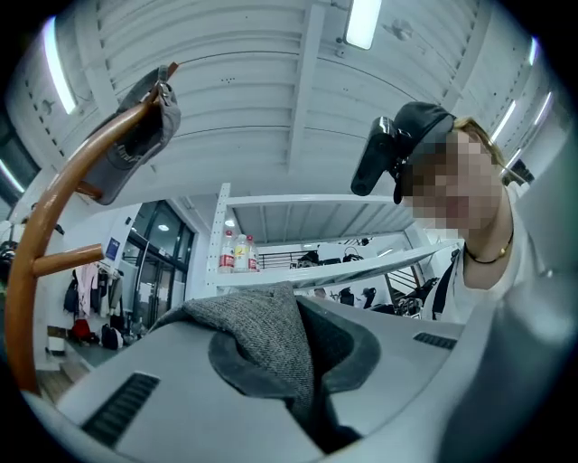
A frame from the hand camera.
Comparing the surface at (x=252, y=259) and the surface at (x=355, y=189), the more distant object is the surface at (x=252, y=259).
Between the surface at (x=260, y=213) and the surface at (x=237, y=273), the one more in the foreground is the surface at (x=237, y=273).
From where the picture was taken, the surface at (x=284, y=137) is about 136.1 centimetres away.
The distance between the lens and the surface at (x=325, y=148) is 151.5 centimetres.
